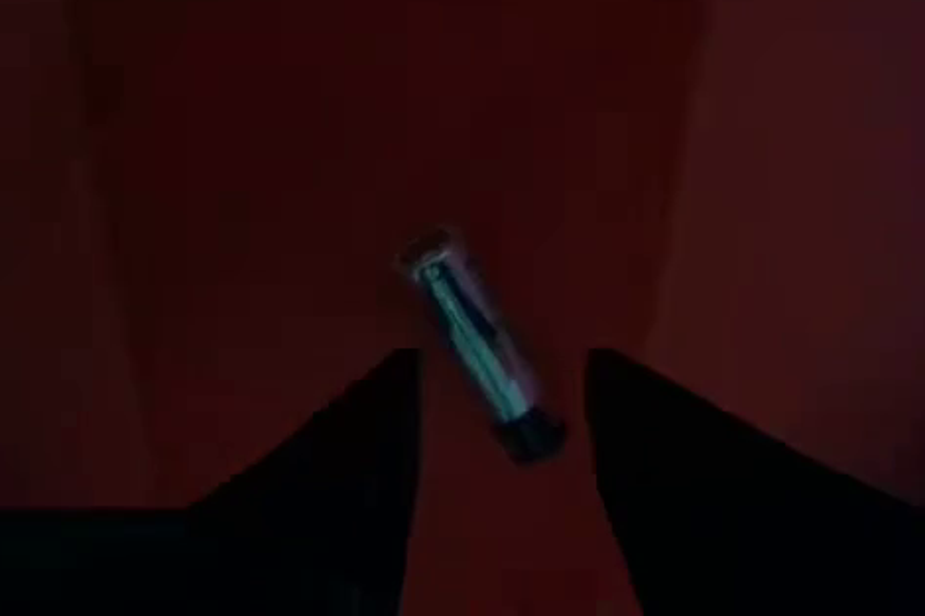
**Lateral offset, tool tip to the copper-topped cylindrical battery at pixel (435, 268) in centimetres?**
left by 1.2 centimeters

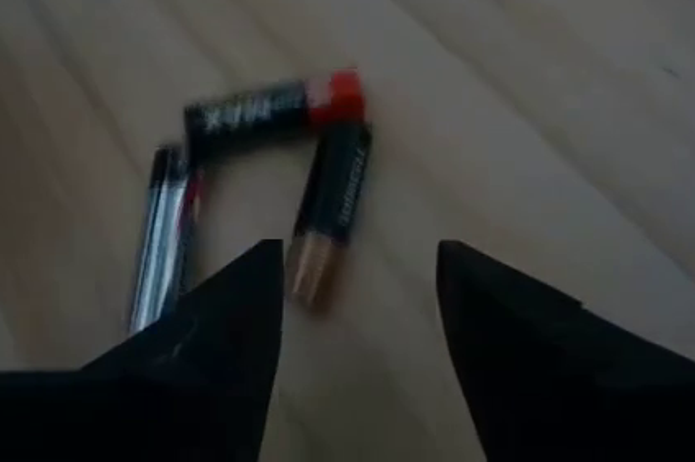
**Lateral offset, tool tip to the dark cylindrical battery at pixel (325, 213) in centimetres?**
left by 0.7 centimeters

